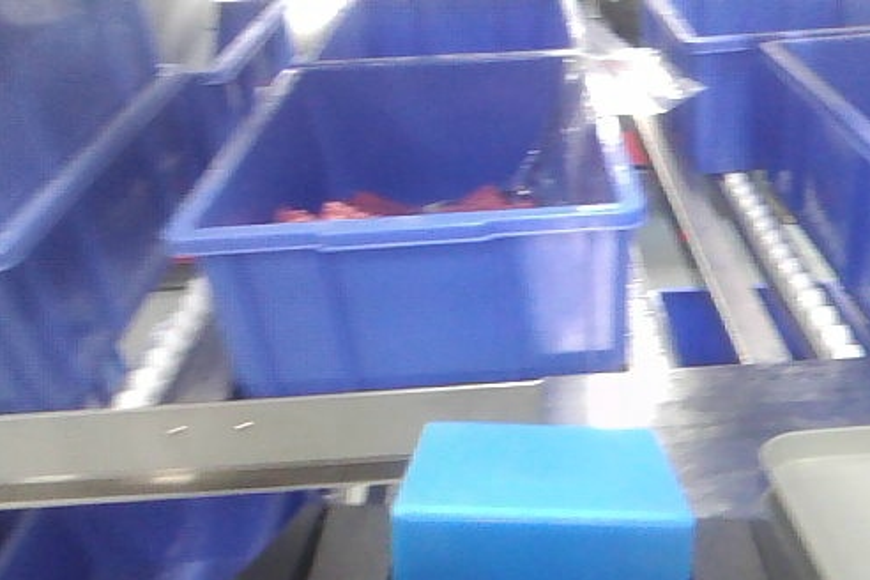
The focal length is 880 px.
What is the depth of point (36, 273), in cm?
67.8
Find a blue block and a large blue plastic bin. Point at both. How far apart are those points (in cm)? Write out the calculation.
Blue block: at (543, 538), depth ≈ 9.7 cm
Large blue plastic bin: at (453, 296), depth ≈ 65.5 cm
Difference in the image plane ≈ 9.5 cm
Depth difference = 65.5 - 9.7 = 55.8 cm
Distance = √(difference in the image plane² + depth difference²) = √(9.5² + 55.8²) = 56.6 cm
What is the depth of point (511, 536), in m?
0.097
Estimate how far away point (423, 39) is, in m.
1.313
